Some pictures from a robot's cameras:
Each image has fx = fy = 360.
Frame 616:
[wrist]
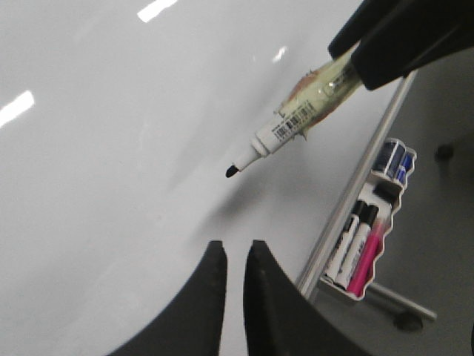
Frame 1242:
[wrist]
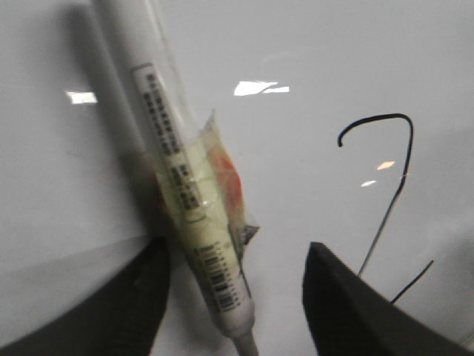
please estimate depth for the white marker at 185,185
Its depth is about 9.2 centimeters.

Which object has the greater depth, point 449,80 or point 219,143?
Point 449,80 is more distant.

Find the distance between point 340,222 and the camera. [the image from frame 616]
Estimated at 34.0 centimeters.

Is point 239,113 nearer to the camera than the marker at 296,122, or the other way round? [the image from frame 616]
Looks like the marker at 296,122.

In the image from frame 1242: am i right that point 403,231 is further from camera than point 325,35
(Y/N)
Y.

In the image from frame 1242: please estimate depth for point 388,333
It's about 6.9 centimeters away.

